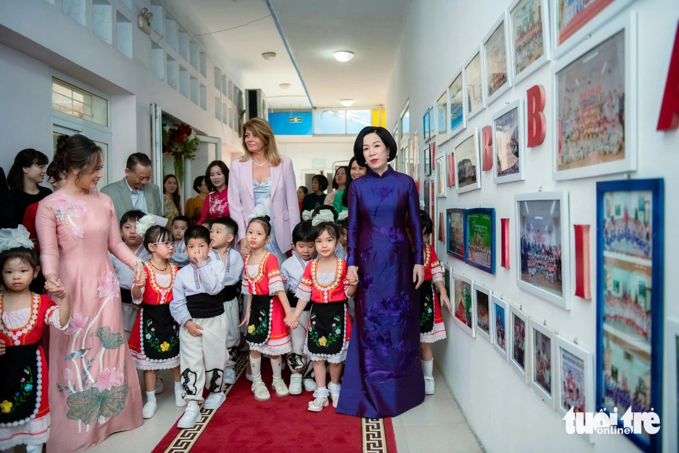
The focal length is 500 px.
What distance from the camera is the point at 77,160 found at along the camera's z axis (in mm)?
2404

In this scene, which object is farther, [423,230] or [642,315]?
[423,230]

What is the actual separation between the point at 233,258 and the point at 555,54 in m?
2.42

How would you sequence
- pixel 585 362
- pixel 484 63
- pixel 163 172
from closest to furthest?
pixel 585 362 < pixel 484 63 < pixel 163 172

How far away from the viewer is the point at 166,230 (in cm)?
297

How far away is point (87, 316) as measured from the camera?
2510mm

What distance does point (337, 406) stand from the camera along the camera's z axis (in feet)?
9.54

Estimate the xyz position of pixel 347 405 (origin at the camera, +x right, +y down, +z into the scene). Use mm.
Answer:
(45, 1032, 2889)

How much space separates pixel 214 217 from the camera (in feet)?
14.0

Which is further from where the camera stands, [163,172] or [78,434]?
[163,172]

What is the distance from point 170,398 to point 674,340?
9.78 feet

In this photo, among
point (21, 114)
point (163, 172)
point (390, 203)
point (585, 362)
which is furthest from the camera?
point (163, 172)

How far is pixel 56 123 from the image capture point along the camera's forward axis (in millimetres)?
4020

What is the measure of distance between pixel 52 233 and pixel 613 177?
2.33 meters

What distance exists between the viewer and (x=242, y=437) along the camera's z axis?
262 cm

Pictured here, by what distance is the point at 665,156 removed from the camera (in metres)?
1.02

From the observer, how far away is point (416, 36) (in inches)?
183

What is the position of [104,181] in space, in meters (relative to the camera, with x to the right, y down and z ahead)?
(-2.36, -0.45, 5.02)

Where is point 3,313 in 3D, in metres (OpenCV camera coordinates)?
(-1.48, 0.38, 2.20)

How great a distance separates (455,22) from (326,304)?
1848 millimetres

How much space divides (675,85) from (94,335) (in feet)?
8.54

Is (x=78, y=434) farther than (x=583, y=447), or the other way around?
(x=78, y=434)

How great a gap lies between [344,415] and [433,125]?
217 centimetres
